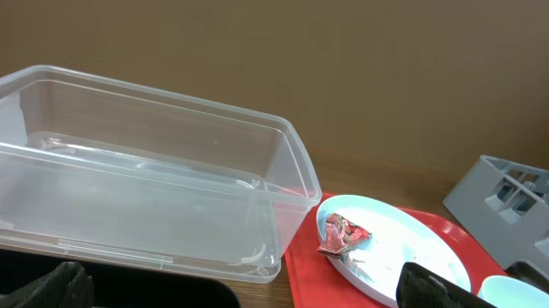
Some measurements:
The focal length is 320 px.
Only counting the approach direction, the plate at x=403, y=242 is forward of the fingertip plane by 0.259 meters.
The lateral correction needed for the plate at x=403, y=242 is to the right.
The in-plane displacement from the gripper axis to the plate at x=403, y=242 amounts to 0.207 meters right and 0.200 meters down.
